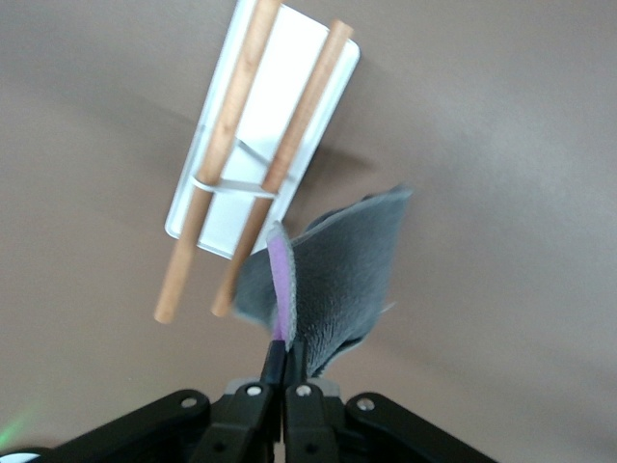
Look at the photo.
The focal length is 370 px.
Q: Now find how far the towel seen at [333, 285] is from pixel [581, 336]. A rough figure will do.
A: Approx. 44 cm
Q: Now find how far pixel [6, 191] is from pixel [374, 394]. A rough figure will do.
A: Approx. 43 cm
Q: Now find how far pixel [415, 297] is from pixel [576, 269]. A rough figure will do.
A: Approx. 19 cm
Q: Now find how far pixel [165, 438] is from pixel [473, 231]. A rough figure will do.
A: Approx. 38 cm
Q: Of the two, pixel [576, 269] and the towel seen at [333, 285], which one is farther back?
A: Pixel [576, 269]
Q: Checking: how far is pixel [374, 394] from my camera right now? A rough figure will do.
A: Approx. 11 cm
